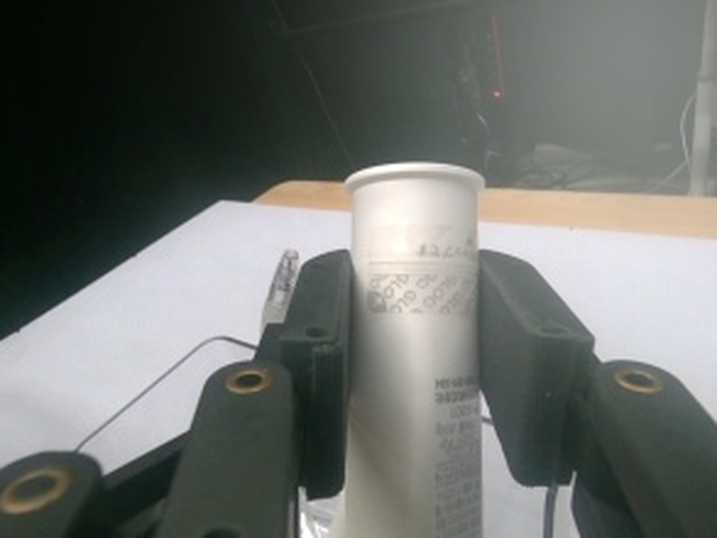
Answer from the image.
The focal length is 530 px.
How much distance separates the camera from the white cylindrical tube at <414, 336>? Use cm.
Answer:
9cm
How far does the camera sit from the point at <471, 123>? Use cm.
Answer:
194cm
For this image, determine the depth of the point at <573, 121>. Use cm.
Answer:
183cm
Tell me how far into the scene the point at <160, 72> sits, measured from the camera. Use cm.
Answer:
107cm
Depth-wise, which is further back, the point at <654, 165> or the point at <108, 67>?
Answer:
the point at <654, 165>
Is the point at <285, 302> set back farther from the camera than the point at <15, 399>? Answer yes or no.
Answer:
no
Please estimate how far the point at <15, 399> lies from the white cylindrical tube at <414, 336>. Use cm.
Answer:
38cm
